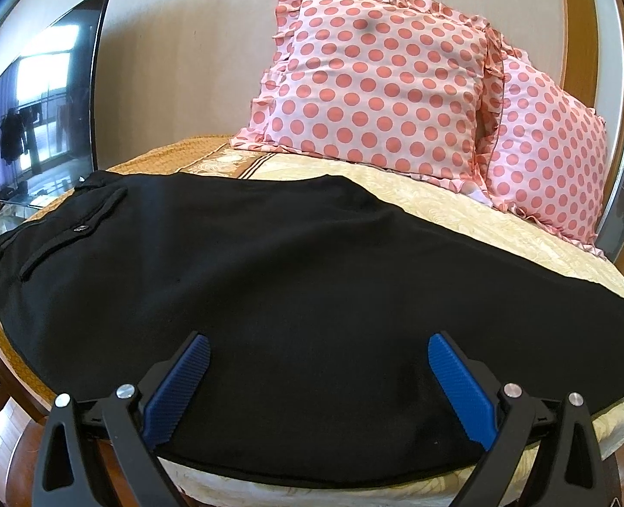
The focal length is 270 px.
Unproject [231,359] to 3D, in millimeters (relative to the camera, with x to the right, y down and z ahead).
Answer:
(-36, 46, 106)

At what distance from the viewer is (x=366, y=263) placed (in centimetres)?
17.9

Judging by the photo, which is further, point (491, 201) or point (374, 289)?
point (491, 201)

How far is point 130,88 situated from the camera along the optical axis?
541 mm

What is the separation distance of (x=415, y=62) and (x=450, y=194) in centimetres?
27.2

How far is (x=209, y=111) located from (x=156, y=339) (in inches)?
26.02

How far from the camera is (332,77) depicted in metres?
0.414

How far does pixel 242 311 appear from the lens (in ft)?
0.422

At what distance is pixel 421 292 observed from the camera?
16.4cm

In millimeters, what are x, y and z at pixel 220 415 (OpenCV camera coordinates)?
(-36, 63, 85)

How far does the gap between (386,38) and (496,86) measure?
0.282 m

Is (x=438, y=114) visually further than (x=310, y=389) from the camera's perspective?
Yes

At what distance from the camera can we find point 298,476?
6.9 cm

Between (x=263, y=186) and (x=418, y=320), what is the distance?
0.197 metres

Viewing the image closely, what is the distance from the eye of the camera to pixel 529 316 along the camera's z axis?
0.482 feet

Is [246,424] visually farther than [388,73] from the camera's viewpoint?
No

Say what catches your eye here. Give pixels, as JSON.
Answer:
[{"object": "television", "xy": [44, 109]}]

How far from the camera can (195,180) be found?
0.232m
